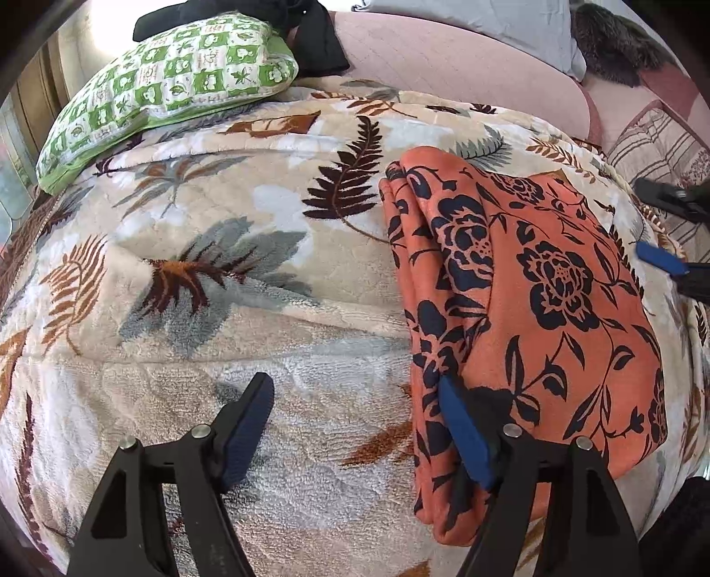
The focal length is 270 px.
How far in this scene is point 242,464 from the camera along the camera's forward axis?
0.071 metres

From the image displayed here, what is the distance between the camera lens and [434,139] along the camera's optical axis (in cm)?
30.3

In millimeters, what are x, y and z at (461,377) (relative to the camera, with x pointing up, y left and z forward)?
(-32, -47, 110)

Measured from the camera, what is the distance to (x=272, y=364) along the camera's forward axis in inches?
5.70

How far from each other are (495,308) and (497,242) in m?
0.047

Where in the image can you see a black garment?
(310, 31)

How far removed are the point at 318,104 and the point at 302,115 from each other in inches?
2.07

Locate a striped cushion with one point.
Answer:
[656,147]

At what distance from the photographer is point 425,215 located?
0.511ft

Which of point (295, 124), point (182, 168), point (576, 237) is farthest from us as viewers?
point (295, 124)

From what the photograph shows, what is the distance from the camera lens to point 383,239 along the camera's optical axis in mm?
203

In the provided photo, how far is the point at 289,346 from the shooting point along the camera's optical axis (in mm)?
151

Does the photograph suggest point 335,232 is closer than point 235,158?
Yes

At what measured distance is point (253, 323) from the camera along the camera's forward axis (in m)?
0.156

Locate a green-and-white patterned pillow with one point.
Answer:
(163, 84)

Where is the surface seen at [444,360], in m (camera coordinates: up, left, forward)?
(-0.025, -0.041, 0.117)

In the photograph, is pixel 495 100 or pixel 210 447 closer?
pixel 210 447

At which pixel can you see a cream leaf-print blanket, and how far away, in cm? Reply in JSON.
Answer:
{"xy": [221, 275], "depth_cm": 16.6}

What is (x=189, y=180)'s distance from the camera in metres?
0.234

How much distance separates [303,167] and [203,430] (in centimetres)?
25.5

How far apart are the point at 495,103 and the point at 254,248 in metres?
0.553
